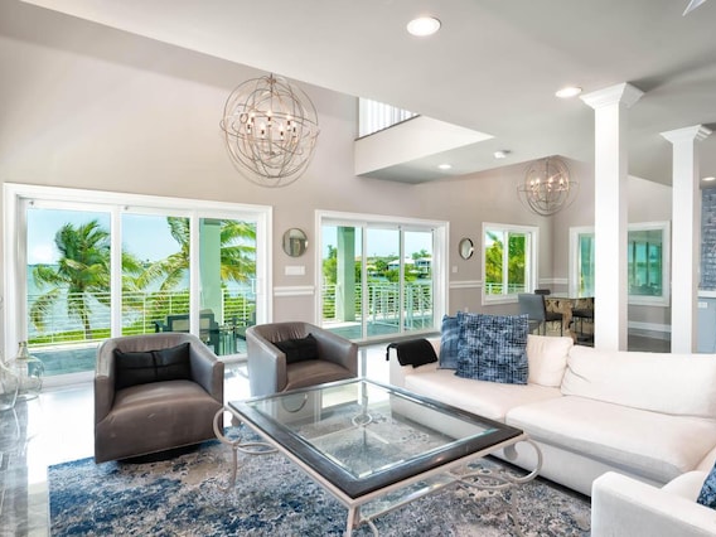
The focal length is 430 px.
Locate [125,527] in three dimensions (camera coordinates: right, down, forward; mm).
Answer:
(-1126, 1256, 2084)

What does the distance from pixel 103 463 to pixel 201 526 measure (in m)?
1.05

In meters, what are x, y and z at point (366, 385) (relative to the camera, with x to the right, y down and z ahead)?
(0.06, 0.80, 2.96)

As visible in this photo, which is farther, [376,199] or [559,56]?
[376,199]

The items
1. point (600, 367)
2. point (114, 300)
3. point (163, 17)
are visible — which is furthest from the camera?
point (114, 300)

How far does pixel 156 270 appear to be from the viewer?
497cm

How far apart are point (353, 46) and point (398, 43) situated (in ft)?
0.92

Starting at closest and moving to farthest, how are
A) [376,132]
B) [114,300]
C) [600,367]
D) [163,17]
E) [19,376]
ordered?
[163,17], [600,367], [19,376], [114,300], [376,132]

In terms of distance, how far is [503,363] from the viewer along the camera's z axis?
10.1 ft

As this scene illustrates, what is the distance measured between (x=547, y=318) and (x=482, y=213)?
248cm

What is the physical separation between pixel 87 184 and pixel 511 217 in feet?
23.8

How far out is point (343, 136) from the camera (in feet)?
20.7

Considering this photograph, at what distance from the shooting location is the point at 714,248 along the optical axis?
6.95 metres

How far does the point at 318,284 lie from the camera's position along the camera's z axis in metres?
6.14

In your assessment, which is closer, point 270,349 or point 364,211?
point 270,349

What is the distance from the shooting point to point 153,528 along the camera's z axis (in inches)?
81.6

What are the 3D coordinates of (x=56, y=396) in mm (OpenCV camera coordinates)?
(-2883, 1223, 4111)

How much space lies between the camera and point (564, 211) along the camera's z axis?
30.1 feet

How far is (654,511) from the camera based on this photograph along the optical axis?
1.28 metres

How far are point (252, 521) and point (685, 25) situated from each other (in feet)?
11.5

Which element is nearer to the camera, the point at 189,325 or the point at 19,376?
the point at 19,376

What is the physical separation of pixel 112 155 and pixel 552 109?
4383mm

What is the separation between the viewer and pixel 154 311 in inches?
196
